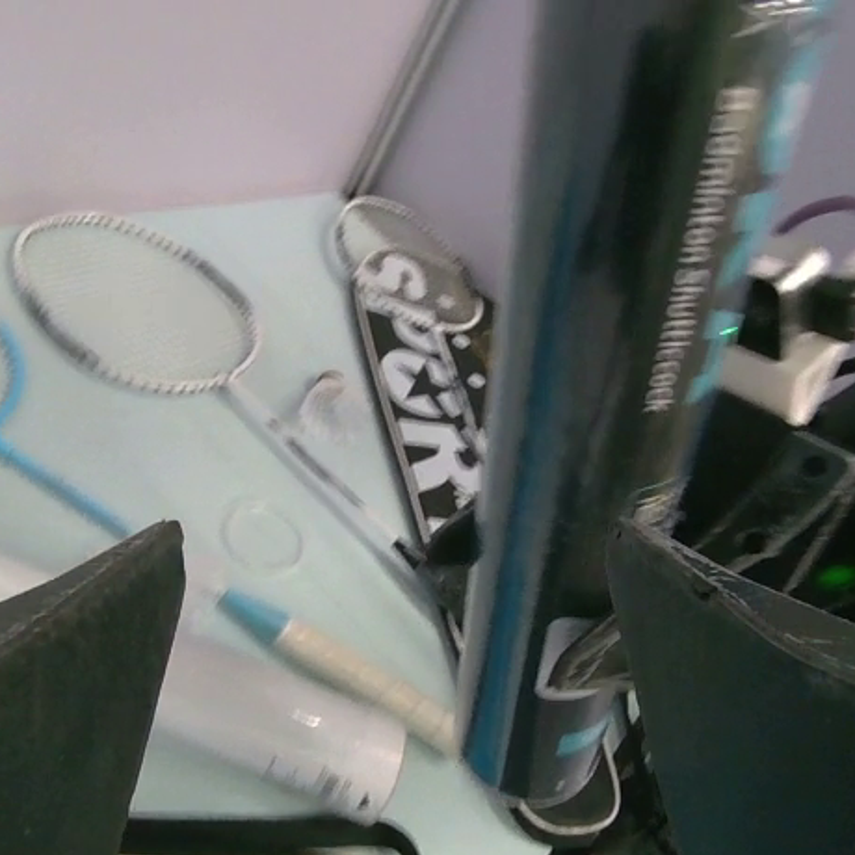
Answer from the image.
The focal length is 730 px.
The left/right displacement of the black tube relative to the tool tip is 57 mm right.
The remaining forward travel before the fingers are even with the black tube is 70 mm.
